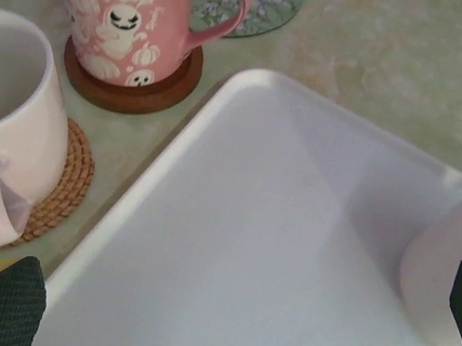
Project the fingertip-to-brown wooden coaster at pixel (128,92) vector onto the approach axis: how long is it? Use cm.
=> 21.7
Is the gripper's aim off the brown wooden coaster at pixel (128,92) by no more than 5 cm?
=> no
